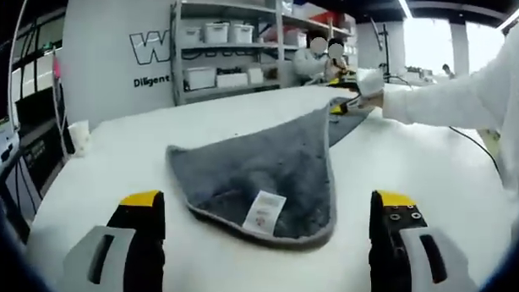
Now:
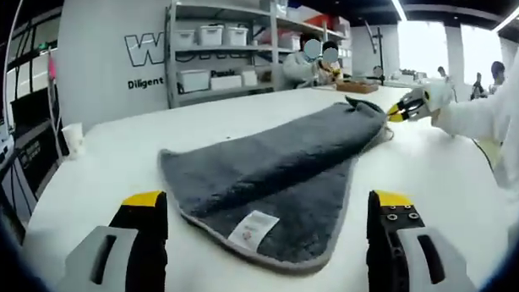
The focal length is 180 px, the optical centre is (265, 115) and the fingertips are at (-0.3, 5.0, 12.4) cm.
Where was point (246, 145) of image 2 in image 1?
[255, 140]
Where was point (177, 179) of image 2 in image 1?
[185, 174]
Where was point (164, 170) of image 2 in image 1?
[172, 166]
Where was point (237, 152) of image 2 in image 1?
[246, 147]
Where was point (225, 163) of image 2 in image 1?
[233, 158]
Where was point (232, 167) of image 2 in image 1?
[241, 161]
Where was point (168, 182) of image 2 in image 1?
[176, 177]
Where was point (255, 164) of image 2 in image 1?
[264, 159]
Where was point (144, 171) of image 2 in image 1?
[151, 167]
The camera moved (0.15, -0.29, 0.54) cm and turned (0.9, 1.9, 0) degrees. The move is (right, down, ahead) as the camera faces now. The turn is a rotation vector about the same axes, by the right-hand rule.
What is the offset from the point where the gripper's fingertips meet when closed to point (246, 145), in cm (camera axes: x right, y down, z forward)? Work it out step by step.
Match in image 1: (255, 140)
Lens distortion: small
Without the rotation = (255, 140) rotated by (-0.9, -1.9, 0) degrees = (249, 143)
Disparity in x = 249 − 246 = 3 px, too small to triangulate
Depth by eye ≈ 34.1 cm
Right of the camera = (x − centre x) × depth ÷ focal length = (246 − 265) × 34.1 ÷ 180 = -3.6 cm
Down from the camera = (y − centre y) × depth ÷ focal length = (145 − 115) × 34.1 ÷ 180 = 5.7 cm
From the fingertips = (right, down, depth) − fingertips = (-3.6, 5.7, 34.1) − (-0.3, 5.0, 12.4) = (-3.3, 0.7, 21.7) cm
Between the fingers? no
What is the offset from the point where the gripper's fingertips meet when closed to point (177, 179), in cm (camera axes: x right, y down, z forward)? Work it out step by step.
Match in image 1: (185, 174)
Lens distortion: too large to triangulate
Depth by eye ≈ 23.0 cm
Right of the camera ≈ -13.1 cm
Down from the camera ≈ 9.4 cm
From the fingertips = (right, down, depth) − fingertips = (-13.1, 9.4, 23.0) − (-0.3, 5.0, 12.4) = (-12.8, 4.4, 10.6) cm
Between the fingers? no
